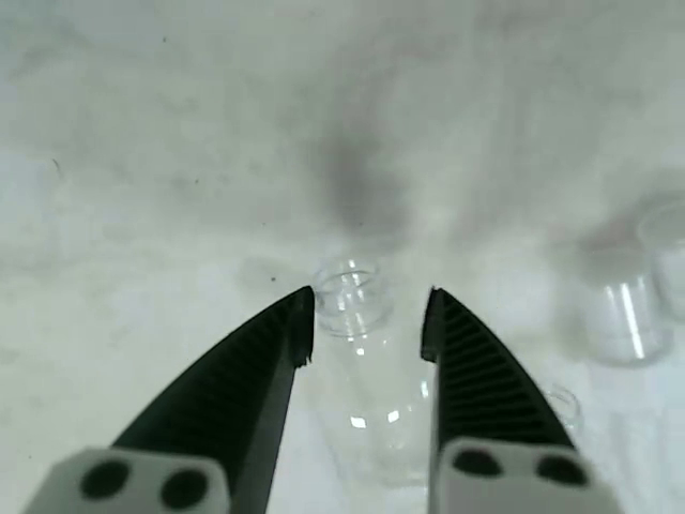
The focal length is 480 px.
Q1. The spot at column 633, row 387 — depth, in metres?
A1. About 0.146 metres.

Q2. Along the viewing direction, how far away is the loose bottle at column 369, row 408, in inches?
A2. 6.5 inches.

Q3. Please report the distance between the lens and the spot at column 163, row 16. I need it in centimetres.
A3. 12.3 centimetres, roughly.

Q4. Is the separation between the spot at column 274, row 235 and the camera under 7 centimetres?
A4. No.

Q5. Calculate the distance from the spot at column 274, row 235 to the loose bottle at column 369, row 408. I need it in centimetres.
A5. 6.9 centimetres or so.

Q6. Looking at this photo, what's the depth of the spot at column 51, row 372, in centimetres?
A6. Estimated at 17.8 centimetres.

